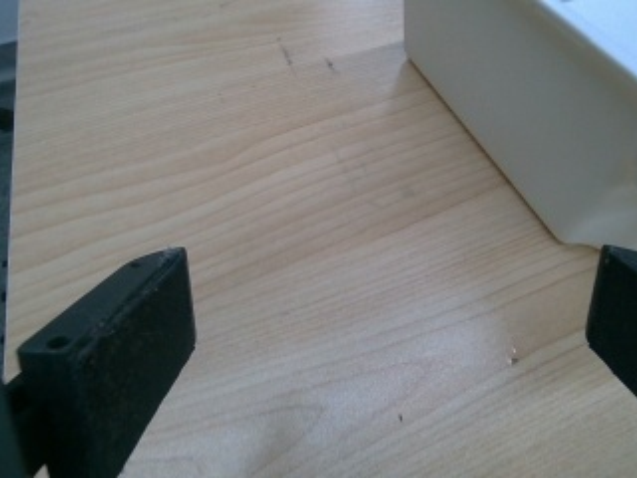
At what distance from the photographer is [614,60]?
0.108m

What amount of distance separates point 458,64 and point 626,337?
0.150 m

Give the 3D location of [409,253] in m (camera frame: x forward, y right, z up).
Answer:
(0.175, 0.037, -0.006)

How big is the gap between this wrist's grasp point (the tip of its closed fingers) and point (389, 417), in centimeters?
5.9

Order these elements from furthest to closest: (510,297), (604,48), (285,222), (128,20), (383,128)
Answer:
(128,20), (383,128), (285,222), (510,297), (604,48)

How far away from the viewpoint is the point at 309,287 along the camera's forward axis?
0.170m

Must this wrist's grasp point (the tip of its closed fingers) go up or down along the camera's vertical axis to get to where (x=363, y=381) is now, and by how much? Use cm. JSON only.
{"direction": "down", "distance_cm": 4.2}

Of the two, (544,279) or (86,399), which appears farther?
(544,279)

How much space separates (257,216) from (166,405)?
0.083m

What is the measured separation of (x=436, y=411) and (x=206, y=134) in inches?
6.61

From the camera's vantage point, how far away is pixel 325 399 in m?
0.147

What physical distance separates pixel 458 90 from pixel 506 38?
0.161 feet

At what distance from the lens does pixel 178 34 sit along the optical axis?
277mm

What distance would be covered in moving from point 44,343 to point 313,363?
4.05 inches

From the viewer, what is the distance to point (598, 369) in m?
0.143

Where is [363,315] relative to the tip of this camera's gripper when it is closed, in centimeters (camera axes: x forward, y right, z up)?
(4.9, 0.1, -2.1)

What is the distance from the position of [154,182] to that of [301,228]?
0.076 metres

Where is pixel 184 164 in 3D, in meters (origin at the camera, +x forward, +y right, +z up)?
(0.212, -0.065, 0.036)

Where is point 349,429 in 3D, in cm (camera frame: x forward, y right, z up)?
(14.1, 1.0, -6.2)

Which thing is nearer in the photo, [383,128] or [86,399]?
[86,399]

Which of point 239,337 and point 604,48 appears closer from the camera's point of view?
point 604,48

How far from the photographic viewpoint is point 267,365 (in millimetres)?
155

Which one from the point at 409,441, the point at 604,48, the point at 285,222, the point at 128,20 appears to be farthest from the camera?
the point at 128,20

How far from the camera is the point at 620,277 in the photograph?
0.269ft

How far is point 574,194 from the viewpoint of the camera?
149 mm

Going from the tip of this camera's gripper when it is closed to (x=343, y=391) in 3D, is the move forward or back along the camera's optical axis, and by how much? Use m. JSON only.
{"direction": "forward", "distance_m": 0.035}

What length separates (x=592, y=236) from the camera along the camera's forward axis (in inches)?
6.17
